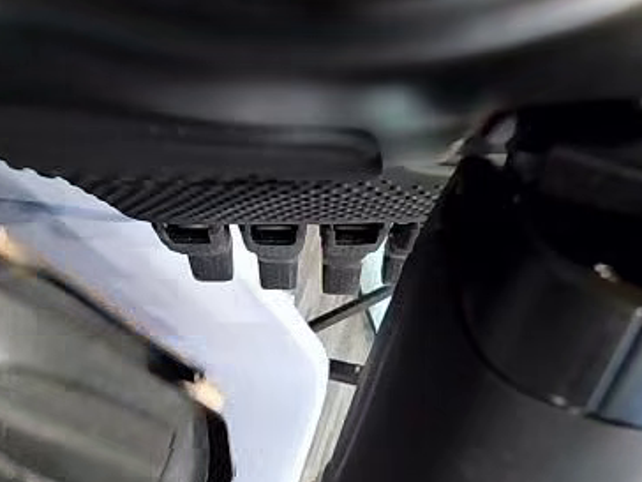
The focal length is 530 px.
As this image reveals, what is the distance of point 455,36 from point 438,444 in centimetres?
4.7

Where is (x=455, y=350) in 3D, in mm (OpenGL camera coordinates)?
(16, -13, -63)

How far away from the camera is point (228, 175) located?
6.6 centimetres

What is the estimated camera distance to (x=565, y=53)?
0.049 meters

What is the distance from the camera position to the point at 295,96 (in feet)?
0.180

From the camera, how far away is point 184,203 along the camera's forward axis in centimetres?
9.9

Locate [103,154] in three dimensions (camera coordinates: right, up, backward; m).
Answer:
(-0.025, 0.010, -0.063)

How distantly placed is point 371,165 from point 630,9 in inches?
1.05

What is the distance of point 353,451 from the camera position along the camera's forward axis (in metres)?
0.079

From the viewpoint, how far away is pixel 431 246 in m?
0.068

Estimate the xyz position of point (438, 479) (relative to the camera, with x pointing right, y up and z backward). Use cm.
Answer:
(1.6, -3.2, -6.7)

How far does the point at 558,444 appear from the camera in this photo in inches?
2.32

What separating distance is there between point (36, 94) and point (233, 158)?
0.80 inches

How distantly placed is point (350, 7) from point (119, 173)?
0.117ft

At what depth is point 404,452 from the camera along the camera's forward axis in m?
0.070

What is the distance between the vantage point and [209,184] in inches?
3.61

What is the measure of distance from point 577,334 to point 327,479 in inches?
2.04
